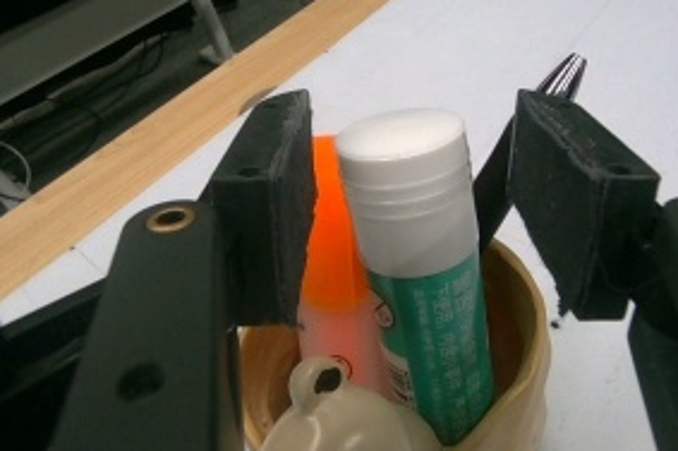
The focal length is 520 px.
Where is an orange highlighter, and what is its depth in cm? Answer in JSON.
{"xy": [339, 329], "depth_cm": 11.1}
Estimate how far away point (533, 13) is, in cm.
35.8
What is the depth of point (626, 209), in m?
0.07
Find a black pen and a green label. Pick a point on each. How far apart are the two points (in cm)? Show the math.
Black pen: at (559, 85), depth ≈ 10.7 cm
Green label: at (430, 315), depth ≈ 10.3 cm
Offset across the image ≈ 5.4 cm
Depth offset = 10.7 − 10.3 = 0.4 cm
Distance = √(offset across the image² + depth offset²) = √(5.4² + 0.4²) = 5.4 cm
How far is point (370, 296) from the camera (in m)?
0.10
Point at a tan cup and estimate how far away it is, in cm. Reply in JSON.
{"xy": [506, 433], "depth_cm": 11.0}
